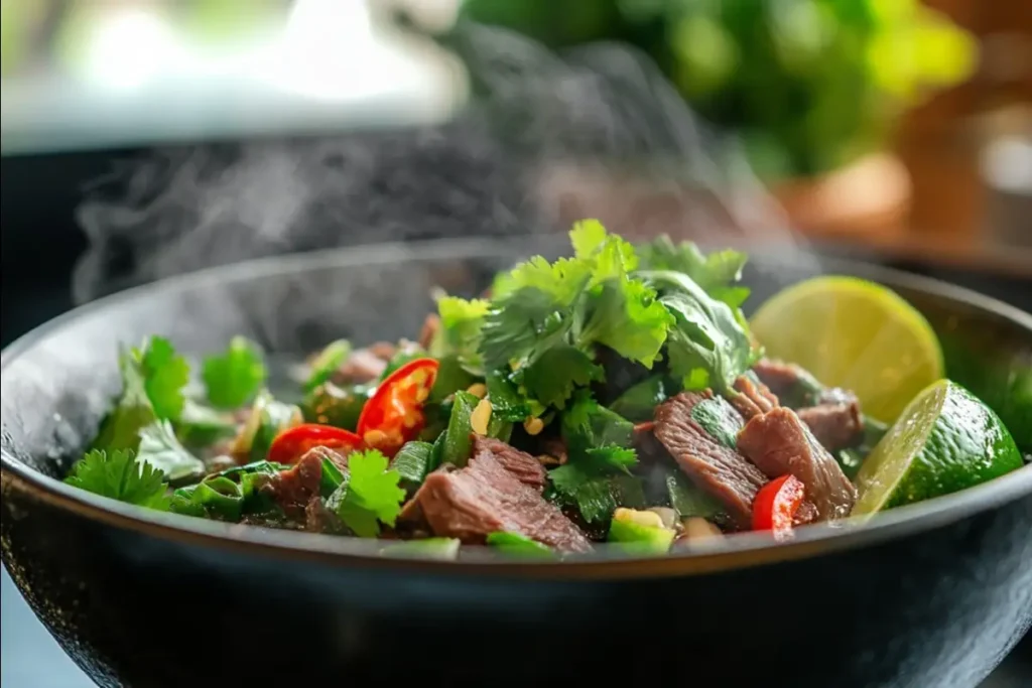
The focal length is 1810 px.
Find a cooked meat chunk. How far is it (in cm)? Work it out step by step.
Location: (490, 507)
Endpoints: (416, 492), (590, 542)
Apparent size = sqrt((590 - 416)^2 + (542 - 492)^2) = 181 px
Physical size: about 3.7 cm
Distance = focal length * physical size / apparent size = 1810 * 3.7 / 181 = 37.0 cm
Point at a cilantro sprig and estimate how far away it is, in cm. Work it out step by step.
Location: (121, 477)
Endpoints: (73, 466), (166, 491)
Apparent size = sqrt((166 - 73)^2 + (491 - 466)^2) = 96 px
Physical size: about 2.1 cm
Distance = focal length * physical size / apparent size = 1810 * 2.1 / 96 = 39.6 cm
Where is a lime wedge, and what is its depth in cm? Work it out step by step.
Location: (854, 339)
Endpoints: (763, 304), (942, 377)
Apparent size = sqrt((942 - 763)^2 + (377 - 304)^2) = 193 px
Physical size: about 5.2 cm
Distance = focal length * physical size / apparent size = 1810 * 5.2 / 193 = 48.8 cm
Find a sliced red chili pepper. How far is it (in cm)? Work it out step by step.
Location: (397, 406)
Endpoints: (373, 446), (429, 358)
Apparent size = sqrt((429 - 373)^2 + (446 - 358)^2) = 104 px
Physical size: about 2.5 cm
Distance = focal length * physical size / apparent size = 1810 * 2.5 / 104 = 43.5 cm
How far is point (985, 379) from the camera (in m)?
0.47
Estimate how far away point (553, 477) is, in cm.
39.2
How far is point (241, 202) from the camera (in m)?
0.62
